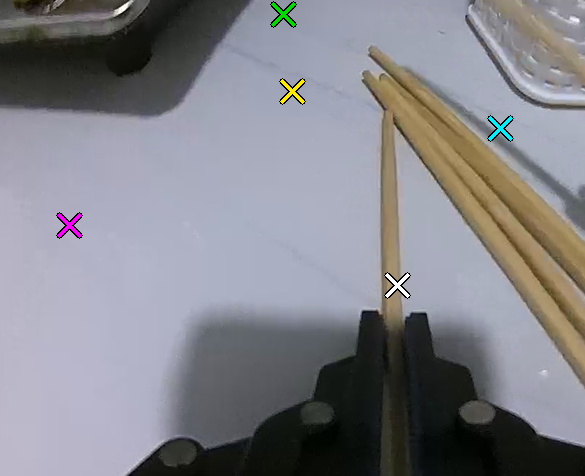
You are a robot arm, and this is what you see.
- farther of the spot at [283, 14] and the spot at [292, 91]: the spot at [283, 14]
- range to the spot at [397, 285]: 13.9 cm
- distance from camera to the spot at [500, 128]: 17.8 cm
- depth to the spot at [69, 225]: 16.3 cm
